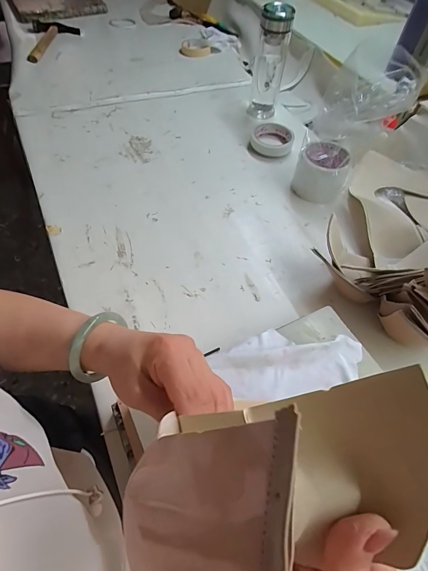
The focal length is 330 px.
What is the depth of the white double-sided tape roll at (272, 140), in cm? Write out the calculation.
Endpoints: (250, 140), (294, 140)
Real span ≈ 9.7 cm
Span in the image = 294 - 250 = 44 px
Depth = focal length · real span / span in the image = 330 · 9.7 / 44 = 72.7 cm
